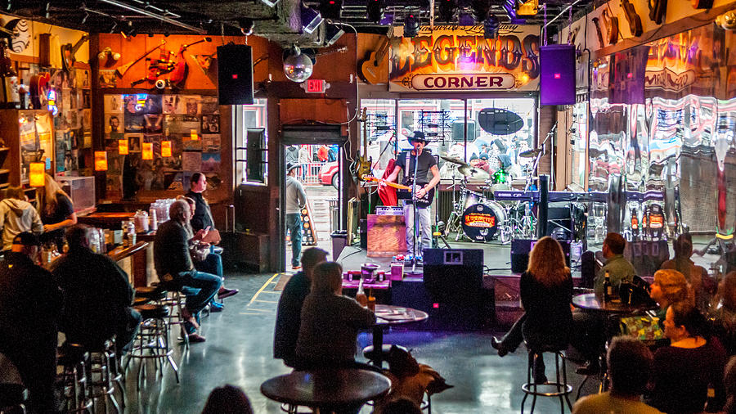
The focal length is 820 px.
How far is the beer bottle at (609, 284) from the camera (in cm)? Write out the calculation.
Opposite edges: (608, 270), (609, 301)
Real size: about 24.6 cm
Apparent size = sqrt((609 - 608)^2 + (301 - 270)^2) = 31 px
Distance = focal length * real size / apparent size = 820 * 24.6 / 31 = 650.7 cm
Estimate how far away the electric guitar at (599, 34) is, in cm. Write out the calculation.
Opposite edges: (594, 17), (602, 47)
Real size: about 39.2 cm
Apparent size = sqrt((602 - 594)^2 + (47 - 17)^2) = 31 px
Distance = focal length * real size / apparent size = 820 * 39.2 / 31 = 1036.9 cm
